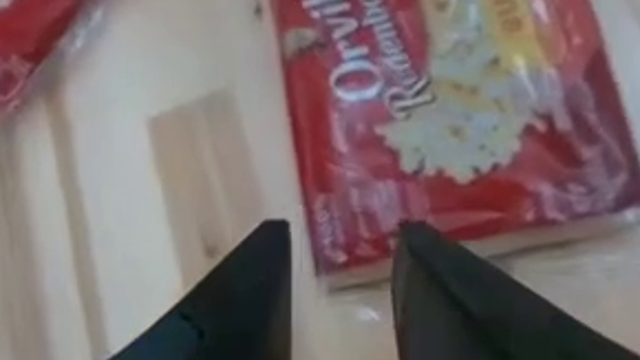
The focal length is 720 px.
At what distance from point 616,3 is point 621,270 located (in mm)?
87

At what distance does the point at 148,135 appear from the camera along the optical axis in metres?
0.273

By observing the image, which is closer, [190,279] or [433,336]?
[433,336]

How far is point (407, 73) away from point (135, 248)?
0.396 ft

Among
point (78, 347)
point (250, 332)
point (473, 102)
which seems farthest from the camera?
point (78, 347)

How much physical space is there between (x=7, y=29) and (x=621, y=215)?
244 mm

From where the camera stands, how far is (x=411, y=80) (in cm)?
23.3

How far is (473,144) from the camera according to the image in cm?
22.5

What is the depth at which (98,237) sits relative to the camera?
0.272m

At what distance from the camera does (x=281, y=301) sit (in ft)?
0.276

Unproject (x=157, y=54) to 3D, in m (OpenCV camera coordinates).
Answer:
(-0.065, -0.050, 0.278)

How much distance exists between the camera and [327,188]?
23.4cm

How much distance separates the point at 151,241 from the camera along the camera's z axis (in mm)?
267

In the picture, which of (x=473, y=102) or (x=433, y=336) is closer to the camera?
(x=433, y=336)

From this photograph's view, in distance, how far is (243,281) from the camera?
3.22 inches

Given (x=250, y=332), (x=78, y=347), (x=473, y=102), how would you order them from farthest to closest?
(x=78, y=347)
(x=473, y=102)
(x=250, y=332)

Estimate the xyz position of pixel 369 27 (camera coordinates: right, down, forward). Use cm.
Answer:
(1.6, -5.2, 23.9)

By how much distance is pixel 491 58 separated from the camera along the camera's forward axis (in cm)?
22.8

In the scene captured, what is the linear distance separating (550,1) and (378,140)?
7.0cm

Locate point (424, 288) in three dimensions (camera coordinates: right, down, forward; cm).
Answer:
(1.3, 1.3, 8.9)

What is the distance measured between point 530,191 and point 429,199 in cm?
3.0

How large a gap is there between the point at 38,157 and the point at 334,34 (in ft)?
0.440

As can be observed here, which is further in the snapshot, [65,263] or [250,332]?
[65,263]
